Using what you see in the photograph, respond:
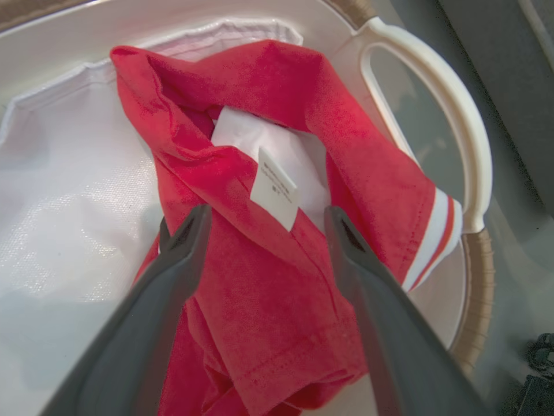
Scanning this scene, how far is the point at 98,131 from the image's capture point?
0.518 feet

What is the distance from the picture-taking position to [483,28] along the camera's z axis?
27.1 cm

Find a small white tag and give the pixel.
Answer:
[276,193]

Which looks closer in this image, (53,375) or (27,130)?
(27,130)

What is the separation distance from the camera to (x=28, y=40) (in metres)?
0.102

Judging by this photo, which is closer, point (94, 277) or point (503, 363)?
point (94, 277)

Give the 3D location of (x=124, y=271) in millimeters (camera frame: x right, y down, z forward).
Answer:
(-105, 44, 189)

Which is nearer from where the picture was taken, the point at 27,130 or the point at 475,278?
the point at 27,130

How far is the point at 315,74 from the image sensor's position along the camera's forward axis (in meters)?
0.139

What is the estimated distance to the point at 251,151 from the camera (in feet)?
0.529

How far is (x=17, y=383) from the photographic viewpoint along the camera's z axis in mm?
149

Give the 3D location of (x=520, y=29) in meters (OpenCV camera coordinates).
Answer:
(0.215, -0.157, 0.242)

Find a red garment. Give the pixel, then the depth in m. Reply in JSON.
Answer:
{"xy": [259, 289], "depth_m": 0.142}

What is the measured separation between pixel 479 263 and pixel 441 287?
0.024 meters

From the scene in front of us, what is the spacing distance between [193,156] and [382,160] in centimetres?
9.1

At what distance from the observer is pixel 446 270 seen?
0.162m

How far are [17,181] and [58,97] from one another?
0.183ft

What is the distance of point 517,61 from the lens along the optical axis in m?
0.261

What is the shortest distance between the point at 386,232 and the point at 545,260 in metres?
0.426
